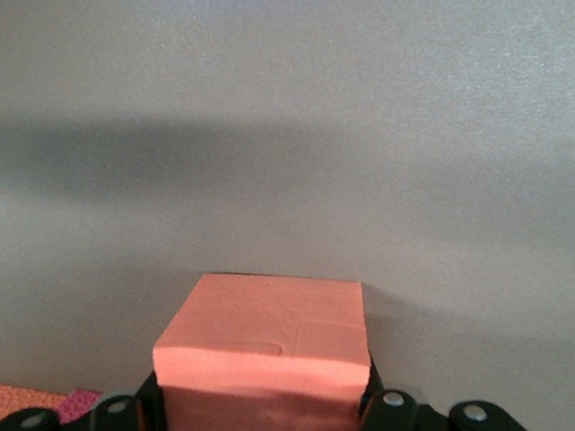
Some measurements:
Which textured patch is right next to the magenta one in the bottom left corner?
An orange textured patch is next to the magenta one.
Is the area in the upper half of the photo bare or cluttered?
It is bare, with only soft shadows across it.
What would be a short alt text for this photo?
Salmon-pink block against a grey surface
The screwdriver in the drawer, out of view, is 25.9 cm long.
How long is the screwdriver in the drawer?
25.9 cm
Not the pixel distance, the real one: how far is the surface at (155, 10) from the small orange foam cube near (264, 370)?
Around 13.2 cm.
